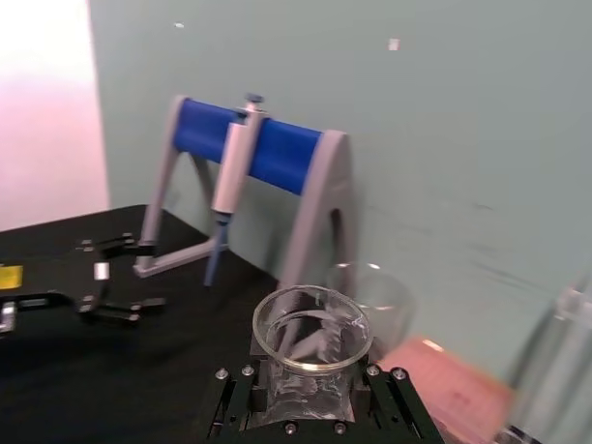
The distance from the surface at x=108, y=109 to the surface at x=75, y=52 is 146 mm.
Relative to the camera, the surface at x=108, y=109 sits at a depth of 950 mm.
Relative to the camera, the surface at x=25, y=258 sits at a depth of 345 mm.
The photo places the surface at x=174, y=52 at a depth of 689 mm.
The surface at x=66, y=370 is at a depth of 409 mm.
